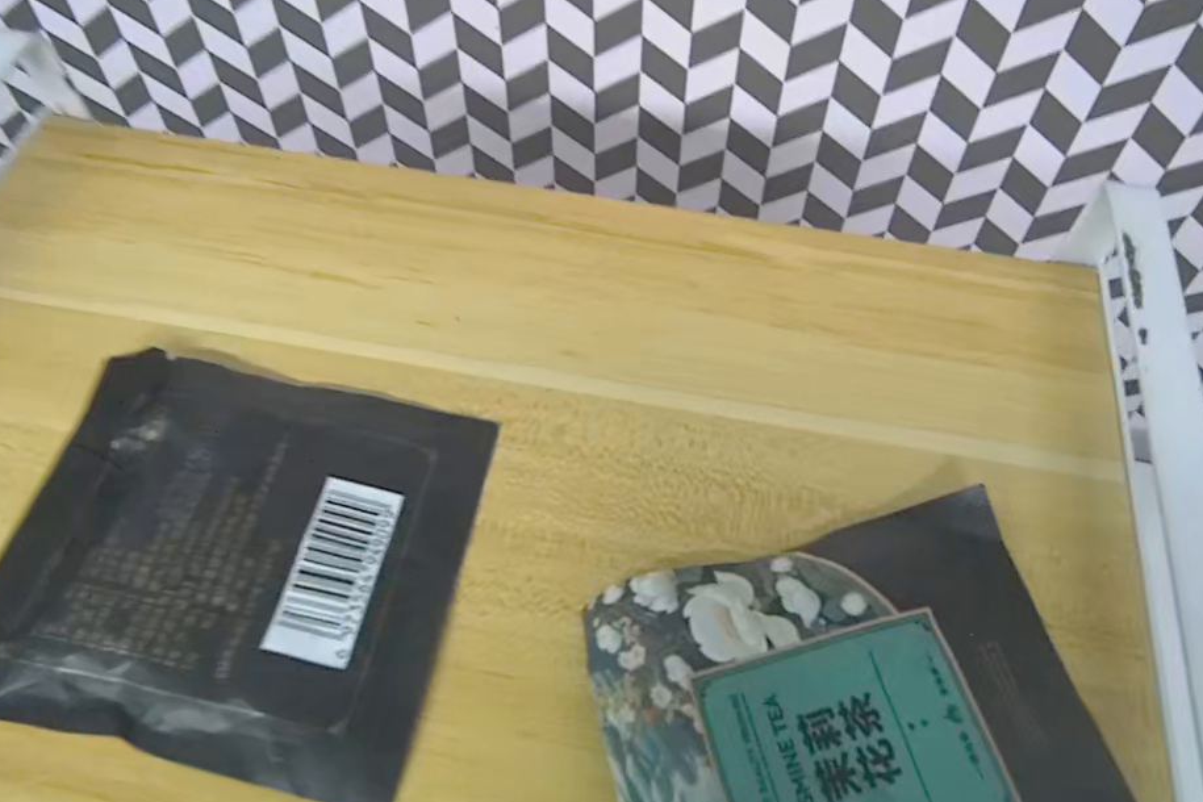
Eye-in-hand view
Ignore everything else; how wide is the black barcode tea bag in m? Reply in plain English.
Answer: 0.090 m, roughly.
